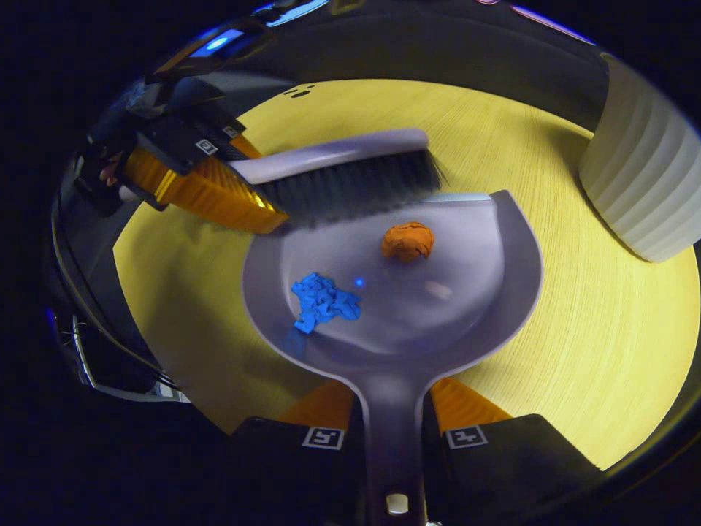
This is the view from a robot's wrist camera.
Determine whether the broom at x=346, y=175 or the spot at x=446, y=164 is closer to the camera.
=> broom at x=346, y=175
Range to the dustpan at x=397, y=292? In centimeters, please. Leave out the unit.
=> 15.5
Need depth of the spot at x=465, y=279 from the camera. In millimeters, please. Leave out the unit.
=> 144
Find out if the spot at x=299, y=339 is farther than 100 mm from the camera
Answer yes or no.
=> yes
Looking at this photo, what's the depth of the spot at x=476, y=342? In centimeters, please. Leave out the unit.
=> 11.2
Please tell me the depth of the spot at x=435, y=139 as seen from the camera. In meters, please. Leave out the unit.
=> 0.229
